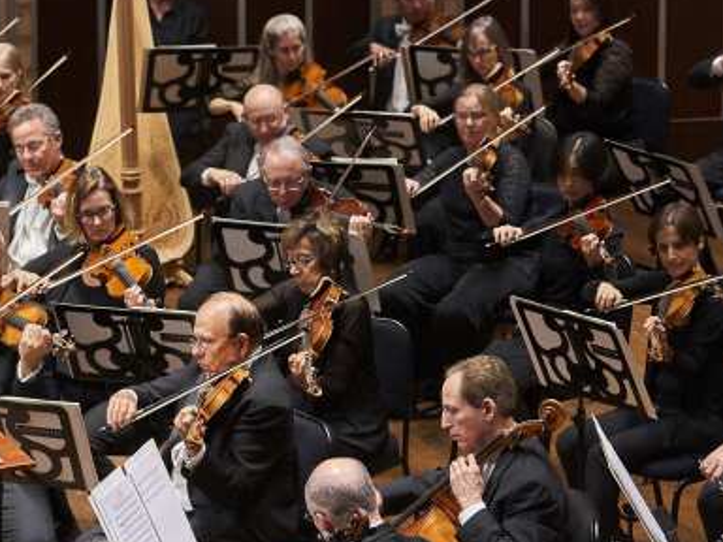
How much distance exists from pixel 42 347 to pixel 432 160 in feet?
15.4

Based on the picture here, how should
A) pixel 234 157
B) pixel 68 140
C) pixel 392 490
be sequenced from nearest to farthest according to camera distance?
1. pixel 392 490
2. pixel 234 157
3. pixel 68 140

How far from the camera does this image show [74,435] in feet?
35.4

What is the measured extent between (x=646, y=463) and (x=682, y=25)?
451 inches

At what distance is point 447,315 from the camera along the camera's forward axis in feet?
50.6

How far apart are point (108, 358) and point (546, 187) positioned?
3.79m

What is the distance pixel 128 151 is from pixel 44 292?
4795mm

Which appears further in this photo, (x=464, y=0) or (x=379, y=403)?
(x=464, y=0)

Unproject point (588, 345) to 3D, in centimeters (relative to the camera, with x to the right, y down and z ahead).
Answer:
(62, 20, 1207)

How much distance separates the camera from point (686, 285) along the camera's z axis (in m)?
13.3

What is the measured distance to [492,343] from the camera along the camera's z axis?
598 inches

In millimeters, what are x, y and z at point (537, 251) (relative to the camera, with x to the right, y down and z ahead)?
(620, -70, 15478)

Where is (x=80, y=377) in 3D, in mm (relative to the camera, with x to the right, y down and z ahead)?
(-822, 311, 12764)

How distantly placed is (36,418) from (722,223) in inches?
159

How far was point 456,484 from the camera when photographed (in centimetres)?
1051

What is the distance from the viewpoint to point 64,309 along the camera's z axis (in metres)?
12.4

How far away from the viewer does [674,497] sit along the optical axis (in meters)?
13.9

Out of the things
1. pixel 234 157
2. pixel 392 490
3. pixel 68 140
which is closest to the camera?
pixel 392 490

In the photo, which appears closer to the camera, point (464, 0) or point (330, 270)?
point (330, 270)

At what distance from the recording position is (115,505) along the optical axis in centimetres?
1016

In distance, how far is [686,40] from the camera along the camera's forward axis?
24.4 meters

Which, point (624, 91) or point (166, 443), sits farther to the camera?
point (624, 91)

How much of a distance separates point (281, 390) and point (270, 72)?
6921mm
